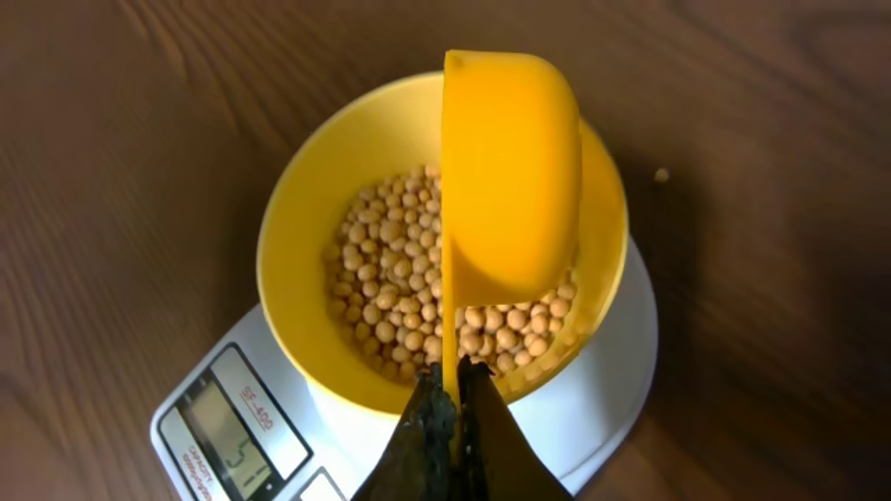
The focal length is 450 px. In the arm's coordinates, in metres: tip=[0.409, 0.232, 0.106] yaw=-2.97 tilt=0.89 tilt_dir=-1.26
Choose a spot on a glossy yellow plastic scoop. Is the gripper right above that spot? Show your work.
Glossy yellow plastic scoop: at (508, 167)
Where the gripper would land: (487, 440)
Gap right in the image ≈ 0.018 m
Gap up in the image ≈ 0.043 m
Image right, in the arm's axes = (cos(yaw), sin(yaw)) = (cos(-2.97), sin(-2.97)) = (-0.985, -0.171)
Image up, in the arm's axes = (-sin(yaw), cos(yaw)) = (0.171, -0.985)
Move = gap right · image right + gap up · image up = 0.018 · (-0.985, -0.171) + 0.043 · (0.171, -0.985) = (-0.010, -0.045) m
Goal = tip + move = (0.409, 0.232) + (-0.010, -0.045) = (0.399, 0.187) m
Length of the move = √((-0.010)² + (-0.045)²) = 0.046 m
Lined up (within 0.02 m)? 0.046 ≥ 0.02, so no
